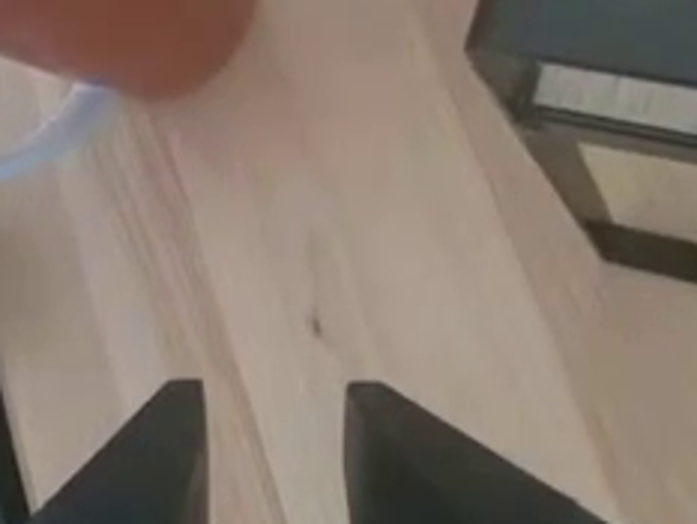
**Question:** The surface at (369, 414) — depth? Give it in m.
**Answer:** 0.101 meters

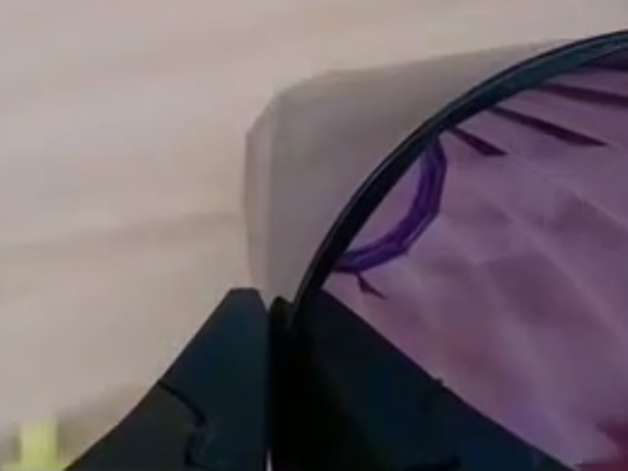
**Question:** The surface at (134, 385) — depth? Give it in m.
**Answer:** 0.297 meters

